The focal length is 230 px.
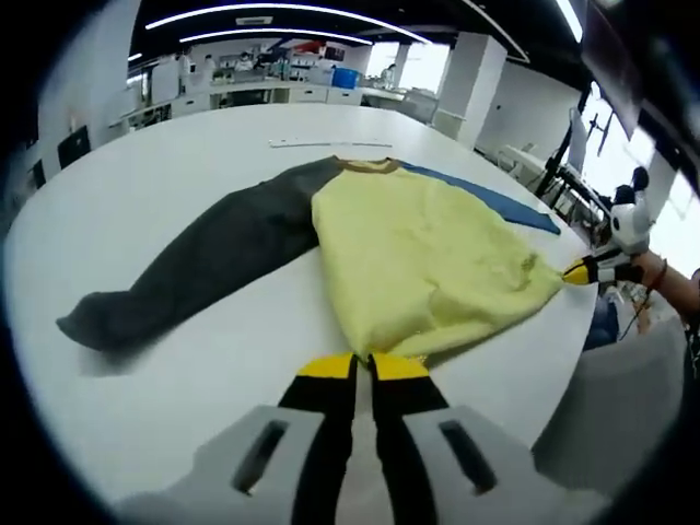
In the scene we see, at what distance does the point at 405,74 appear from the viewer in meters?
4.641

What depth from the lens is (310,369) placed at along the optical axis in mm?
94

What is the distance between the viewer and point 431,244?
0.842 ft

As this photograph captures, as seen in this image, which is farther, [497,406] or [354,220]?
[354,220]

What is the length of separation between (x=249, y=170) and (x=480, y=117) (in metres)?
4.839

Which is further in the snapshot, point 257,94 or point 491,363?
point 257,94

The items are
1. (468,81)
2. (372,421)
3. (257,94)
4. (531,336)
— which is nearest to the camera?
(372,421)

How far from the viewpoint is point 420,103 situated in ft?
7.485

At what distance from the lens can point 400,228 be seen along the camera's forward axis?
0.874 ft

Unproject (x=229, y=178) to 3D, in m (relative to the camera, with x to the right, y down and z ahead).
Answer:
(-0.196, -0.117, 0.292)

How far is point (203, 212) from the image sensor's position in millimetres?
229

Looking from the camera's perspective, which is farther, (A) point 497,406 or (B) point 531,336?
(B) point 531,336

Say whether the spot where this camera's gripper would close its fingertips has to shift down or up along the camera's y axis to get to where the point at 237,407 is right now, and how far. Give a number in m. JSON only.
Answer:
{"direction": "down", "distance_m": 0.046}

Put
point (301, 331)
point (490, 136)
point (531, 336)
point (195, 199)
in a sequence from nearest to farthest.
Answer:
1. point (301, 331)
2. point (531, 336)
3. point (195, 199)
4. point (490, 136)

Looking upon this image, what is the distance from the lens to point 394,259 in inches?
8.09

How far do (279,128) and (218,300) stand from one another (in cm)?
50.9

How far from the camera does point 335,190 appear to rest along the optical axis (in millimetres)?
293

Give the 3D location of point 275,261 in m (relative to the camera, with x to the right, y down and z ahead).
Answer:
(-0.077, 0.004, 0.200)

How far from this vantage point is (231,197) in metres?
0.255

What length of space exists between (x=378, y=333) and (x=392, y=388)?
0.197 ft

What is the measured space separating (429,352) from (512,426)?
0.356 ft

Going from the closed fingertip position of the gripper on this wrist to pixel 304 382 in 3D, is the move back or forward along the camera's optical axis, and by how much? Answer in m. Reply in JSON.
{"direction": "back", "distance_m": 0.040}

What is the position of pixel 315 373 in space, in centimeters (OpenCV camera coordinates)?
(-1.9, 5.1, 9.1)

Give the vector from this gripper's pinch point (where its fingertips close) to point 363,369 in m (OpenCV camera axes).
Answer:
(0.005, 0.026, 0.021)

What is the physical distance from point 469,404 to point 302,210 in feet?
0.832

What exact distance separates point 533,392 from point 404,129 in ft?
2.722

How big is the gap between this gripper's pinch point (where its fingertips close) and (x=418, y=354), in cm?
5.4
